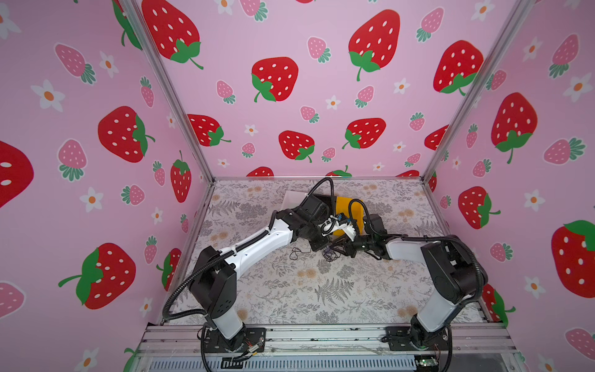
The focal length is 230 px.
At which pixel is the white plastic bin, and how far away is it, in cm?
(291, 199), 109.4 cm
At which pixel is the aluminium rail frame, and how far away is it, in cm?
(159, 347), 73.9 cm
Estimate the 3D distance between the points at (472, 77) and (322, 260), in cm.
92.5
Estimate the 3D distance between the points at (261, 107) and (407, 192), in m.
0.83
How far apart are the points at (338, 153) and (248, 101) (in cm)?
49.0
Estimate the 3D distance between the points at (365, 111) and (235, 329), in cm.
94.6
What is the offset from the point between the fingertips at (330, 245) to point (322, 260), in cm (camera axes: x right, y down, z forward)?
-2.9, 7.1, 3.0
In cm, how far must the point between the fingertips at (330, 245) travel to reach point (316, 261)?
9.6
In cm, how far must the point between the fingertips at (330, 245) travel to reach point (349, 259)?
11.2
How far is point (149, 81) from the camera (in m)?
0.79
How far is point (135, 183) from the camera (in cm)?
72.7
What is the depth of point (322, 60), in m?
0.84
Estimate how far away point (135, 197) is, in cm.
73.0
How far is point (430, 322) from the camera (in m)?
0.62
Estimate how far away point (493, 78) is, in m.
0.83
